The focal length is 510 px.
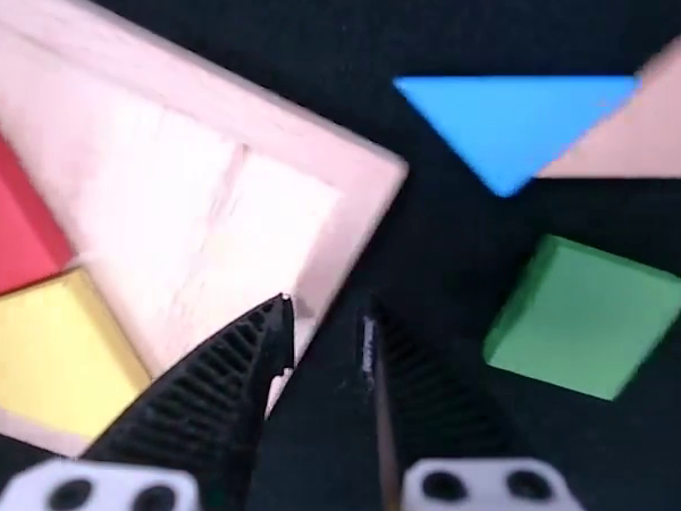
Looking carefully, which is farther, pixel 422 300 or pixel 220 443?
pixel 422 300

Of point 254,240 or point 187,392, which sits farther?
point 254,240

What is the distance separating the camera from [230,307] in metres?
0.136

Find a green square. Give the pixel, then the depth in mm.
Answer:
[589, 313], 125 mm

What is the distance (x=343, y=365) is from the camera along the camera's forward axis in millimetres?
145

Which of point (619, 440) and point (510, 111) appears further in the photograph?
point (619, 440)

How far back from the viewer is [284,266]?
0.130 metres

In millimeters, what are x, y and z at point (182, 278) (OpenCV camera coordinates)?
(-41, 6, 133)

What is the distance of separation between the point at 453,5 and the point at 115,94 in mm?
74

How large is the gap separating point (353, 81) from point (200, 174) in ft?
0.135

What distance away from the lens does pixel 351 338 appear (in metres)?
0.141

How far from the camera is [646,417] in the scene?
0.495 ft

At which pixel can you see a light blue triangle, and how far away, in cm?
(515, 116), 10.7 cm

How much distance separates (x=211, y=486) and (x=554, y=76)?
10.2 cm

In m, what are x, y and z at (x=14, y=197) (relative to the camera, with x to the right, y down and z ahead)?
(-0.076, -0.014, 0.119)

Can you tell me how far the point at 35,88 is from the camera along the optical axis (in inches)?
4.40

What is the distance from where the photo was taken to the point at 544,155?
11.0 cm

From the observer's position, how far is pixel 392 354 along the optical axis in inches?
4.22

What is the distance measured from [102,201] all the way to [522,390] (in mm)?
122
